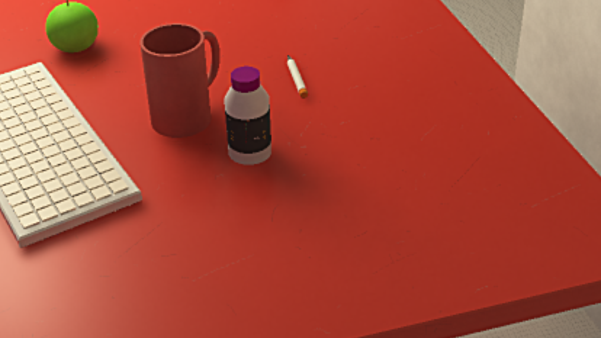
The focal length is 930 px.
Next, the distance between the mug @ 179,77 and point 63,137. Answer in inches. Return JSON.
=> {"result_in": 5.8}
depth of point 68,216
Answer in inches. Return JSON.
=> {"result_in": 35.9}
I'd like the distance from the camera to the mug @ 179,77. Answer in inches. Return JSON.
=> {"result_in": 38.8}
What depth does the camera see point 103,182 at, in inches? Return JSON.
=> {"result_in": 37.6}
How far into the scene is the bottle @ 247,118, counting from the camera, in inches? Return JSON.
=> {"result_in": 37.7}
